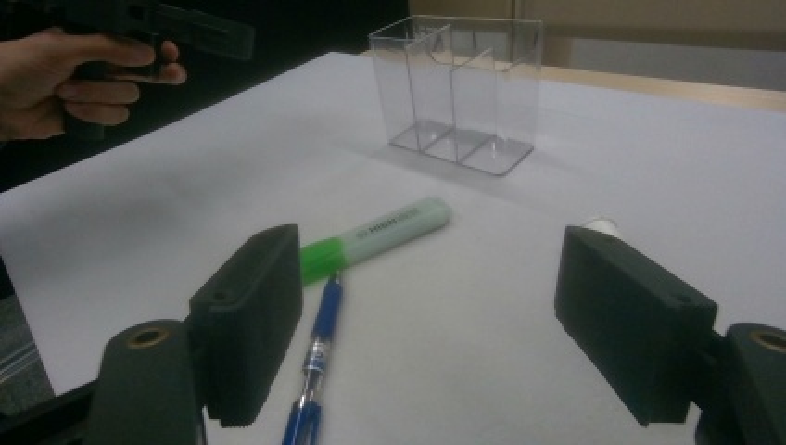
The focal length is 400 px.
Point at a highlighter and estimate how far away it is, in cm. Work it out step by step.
Pixel: (329, 254)
Edge pixels: (367, 224), (379, 253)
Size in the image = sqrt((379 - 367)**2 + (253 - 224)**2) = 31 px
Real size ~ 2.1 cm
Depth = focal length * real size / size in the image = 400 * 2.1 / 31 = 27.1 cm
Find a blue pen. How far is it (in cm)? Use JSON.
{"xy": [306, 410], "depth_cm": 18.6}
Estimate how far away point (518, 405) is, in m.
0.181
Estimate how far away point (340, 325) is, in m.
0.231
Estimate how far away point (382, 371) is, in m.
0.204
